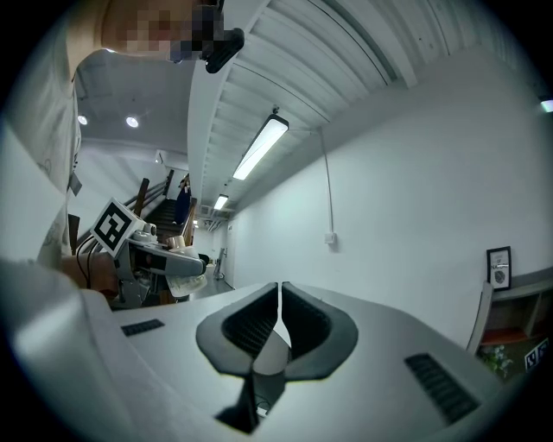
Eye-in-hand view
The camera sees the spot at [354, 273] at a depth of 2.7 feet.
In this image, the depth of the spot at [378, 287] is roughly 2.1 feet.
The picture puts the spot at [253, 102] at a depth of 3.4 feet.
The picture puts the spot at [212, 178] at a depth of 8.3 feet.
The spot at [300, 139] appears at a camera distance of 5.0 feet.
